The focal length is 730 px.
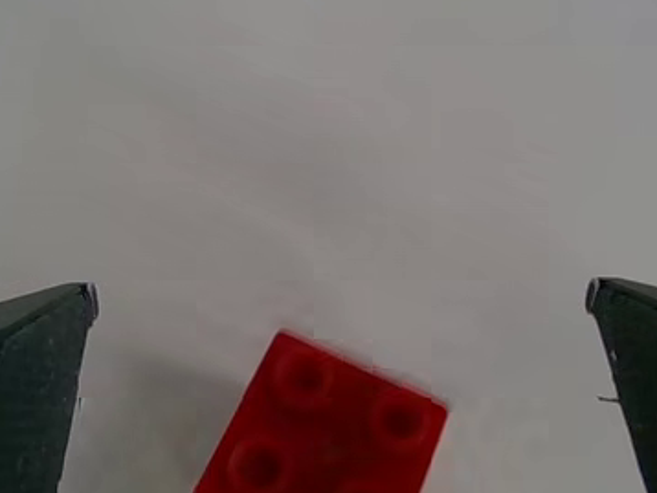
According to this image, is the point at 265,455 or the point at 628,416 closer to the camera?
the point at 628,416

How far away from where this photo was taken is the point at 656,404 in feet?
0.287

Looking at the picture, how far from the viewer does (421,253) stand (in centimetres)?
16.0

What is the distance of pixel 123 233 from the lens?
0.159 meters

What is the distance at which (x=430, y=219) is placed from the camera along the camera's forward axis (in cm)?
16.6

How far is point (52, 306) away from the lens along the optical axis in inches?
3.47

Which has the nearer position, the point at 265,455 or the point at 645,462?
the point at 645,462

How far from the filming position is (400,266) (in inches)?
6.23

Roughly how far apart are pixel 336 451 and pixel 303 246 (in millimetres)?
57

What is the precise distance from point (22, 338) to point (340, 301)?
83mm

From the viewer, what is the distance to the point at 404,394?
0.119 metres

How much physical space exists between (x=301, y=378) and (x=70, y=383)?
0.040m

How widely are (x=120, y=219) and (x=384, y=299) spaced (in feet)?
0.201

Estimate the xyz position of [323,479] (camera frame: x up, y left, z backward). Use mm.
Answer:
(-36, 1, -112)

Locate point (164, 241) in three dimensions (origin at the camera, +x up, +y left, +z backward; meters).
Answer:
(0.001, 0.036, -0.159)

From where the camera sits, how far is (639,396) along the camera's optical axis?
3.63 inches

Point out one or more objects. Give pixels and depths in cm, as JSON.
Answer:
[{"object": "red cube", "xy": [323, 460], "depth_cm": 11.4}]
